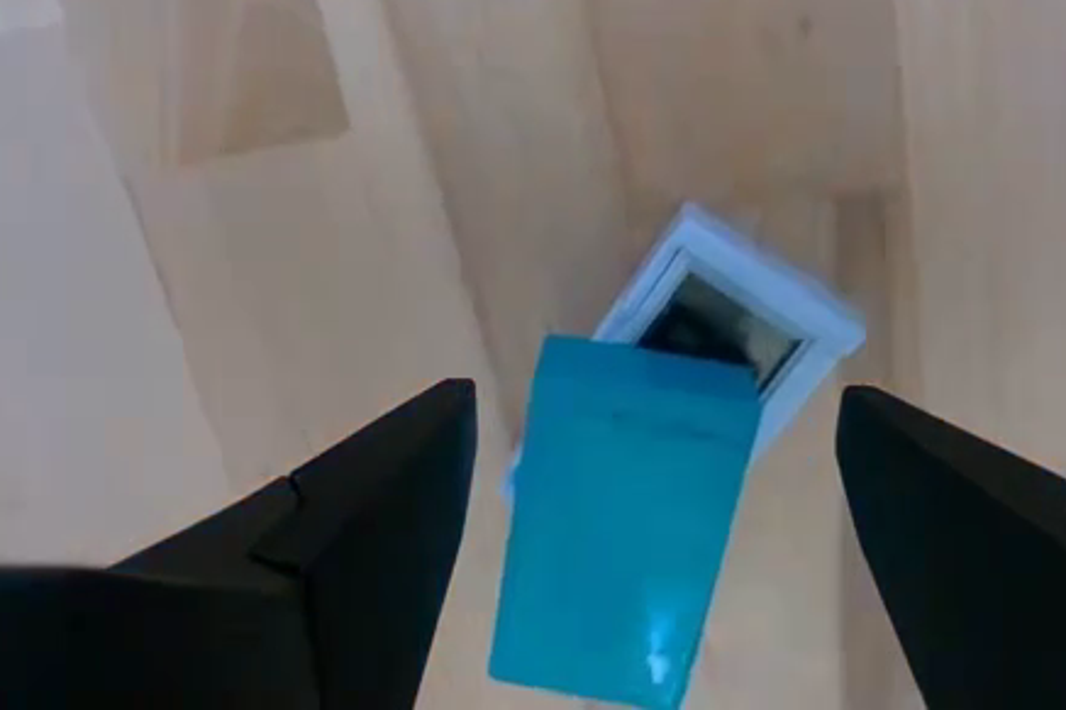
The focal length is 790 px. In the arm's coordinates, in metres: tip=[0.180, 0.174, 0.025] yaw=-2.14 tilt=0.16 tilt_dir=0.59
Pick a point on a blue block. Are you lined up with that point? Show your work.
Blue block: pixel (640, 430)
Going straight down, the gripper lands at: (653, 415)
Error right in the picture ≈ -0.002 m
Error up in the picture ≈ -0.002 m
Picture right, in the arm's axes = (cos(yaw), sin(yaw)) = (cos(-2.14), sin(-2.14)) = (-0.539, -0.842)
Picture up, in the arm's axes = (-sin(yaw), cos(yaw)) = (0.842, -0.539)
Move = error right × picture right + error up × picture up = -0.002 × (-0.539, -0.842) + (-0.002) × (0.842, -0.539) = (-0.001, 0.003) m
Goal = tip + move = (0.180, 0.174) + (-0.001, 0.003) = (0.179, 0.177) m
Length of the move = √((-0.001)² + 0.003²) = 0.003 m
Lined up (within 0.02 m)? 0.003 < 0.02, so yes
